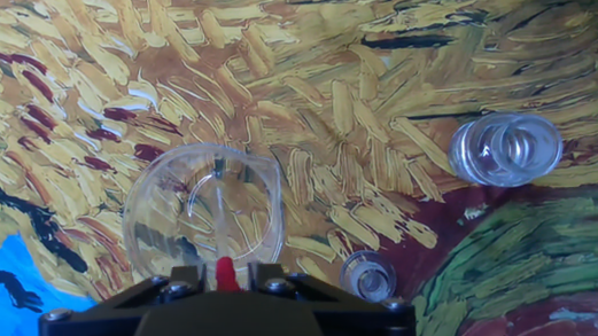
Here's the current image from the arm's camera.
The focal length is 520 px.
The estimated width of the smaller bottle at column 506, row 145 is 4.4 centimetres.
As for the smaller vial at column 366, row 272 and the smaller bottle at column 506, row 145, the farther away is the smaller vial.
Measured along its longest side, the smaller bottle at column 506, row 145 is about 6.9 centimetres.
